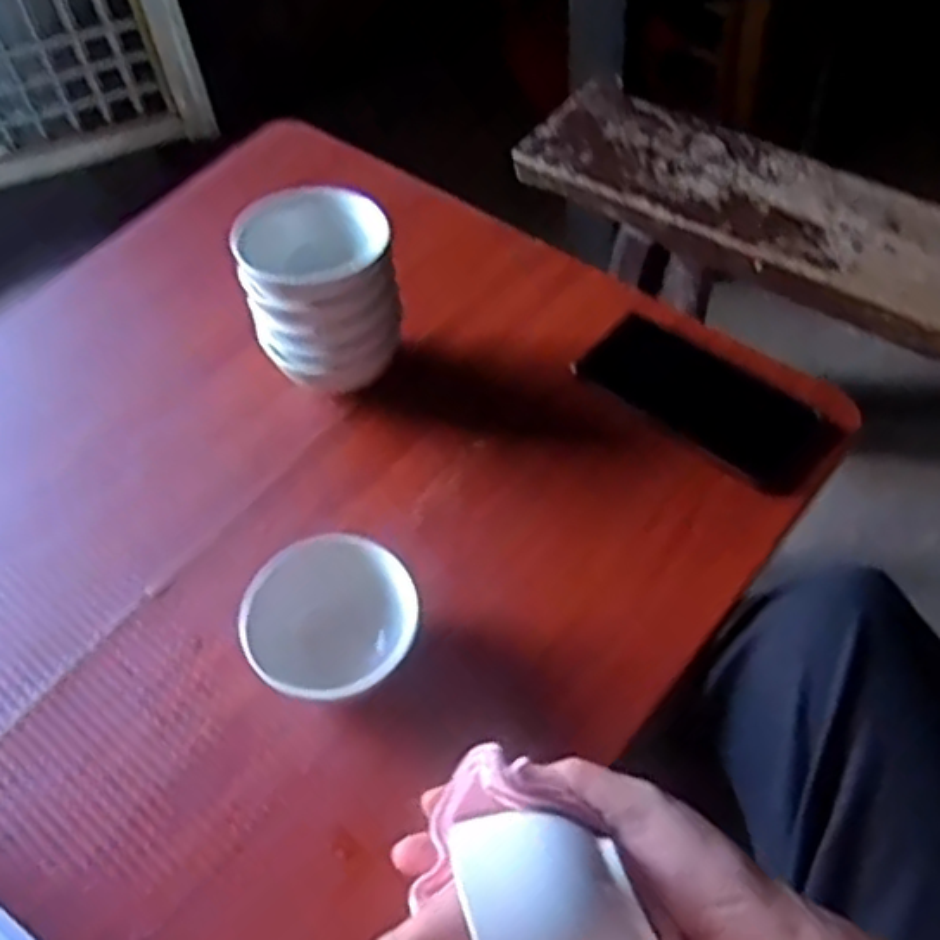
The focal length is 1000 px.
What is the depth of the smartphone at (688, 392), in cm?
70.2
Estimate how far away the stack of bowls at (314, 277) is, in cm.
68.2
